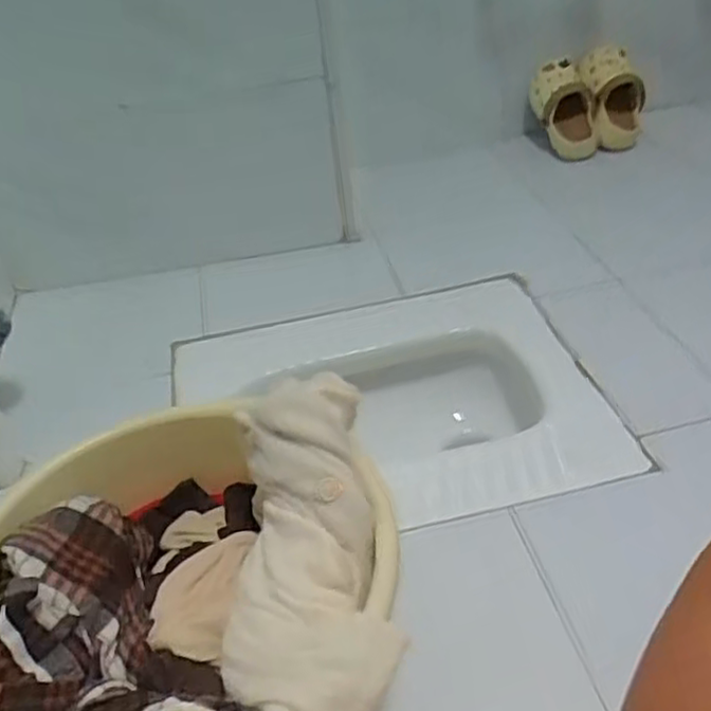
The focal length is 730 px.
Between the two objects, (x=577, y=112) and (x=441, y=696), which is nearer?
(x=441, y=696)

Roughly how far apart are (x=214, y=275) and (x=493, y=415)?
0.553m

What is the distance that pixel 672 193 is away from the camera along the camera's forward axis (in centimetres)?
146.8

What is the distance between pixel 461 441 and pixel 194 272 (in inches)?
21.67

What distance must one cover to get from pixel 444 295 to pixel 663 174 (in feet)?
2.141

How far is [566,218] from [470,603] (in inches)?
34.74

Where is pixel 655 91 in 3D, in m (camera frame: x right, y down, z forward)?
(0.578, -0.509, 1.401)

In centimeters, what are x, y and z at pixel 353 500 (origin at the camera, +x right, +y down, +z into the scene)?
(-0.1, 10.9, 54.6)

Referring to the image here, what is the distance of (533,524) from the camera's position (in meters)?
0.755

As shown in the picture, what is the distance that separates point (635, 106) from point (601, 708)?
3.690 feet

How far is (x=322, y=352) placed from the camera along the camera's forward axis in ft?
3.667

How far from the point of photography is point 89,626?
514 millimetres

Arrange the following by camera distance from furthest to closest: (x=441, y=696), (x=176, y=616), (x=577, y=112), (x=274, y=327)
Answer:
(x=577, y=112)
(x=274, y=327)
(x=441, y=696)
(x=176, y=616)

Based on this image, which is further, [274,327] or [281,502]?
[274,327]

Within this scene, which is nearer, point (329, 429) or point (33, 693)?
point (33, 693)

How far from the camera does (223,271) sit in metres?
1.294

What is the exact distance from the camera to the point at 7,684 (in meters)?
0.463

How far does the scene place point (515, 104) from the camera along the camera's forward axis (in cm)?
174.6

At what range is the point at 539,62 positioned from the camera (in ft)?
5.822

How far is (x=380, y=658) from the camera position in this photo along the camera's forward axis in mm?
450

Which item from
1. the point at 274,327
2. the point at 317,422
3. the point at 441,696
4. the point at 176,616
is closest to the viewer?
the point at 176,616

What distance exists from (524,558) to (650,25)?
3.675 ft

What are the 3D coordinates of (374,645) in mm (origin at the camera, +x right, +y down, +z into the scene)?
(12, 183, 458)
